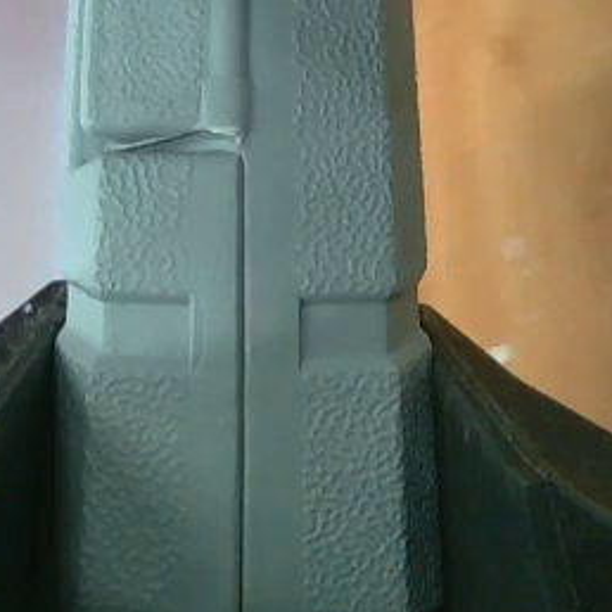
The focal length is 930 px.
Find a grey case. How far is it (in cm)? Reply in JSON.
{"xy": [247, 459], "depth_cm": 10.3}
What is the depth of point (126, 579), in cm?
9.9
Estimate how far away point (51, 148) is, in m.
0.820
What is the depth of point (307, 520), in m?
0.101
